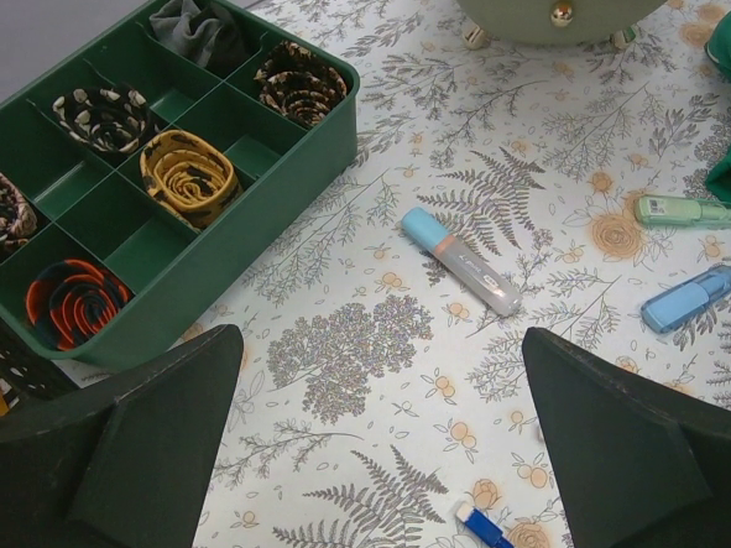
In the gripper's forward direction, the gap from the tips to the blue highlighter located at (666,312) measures 5.2 in.
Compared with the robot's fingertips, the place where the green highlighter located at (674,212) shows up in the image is higher.
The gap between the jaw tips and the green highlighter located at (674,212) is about 14.0 in.
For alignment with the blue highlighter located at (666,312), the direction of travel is right.
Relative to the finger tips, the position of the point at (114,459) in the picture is lower.
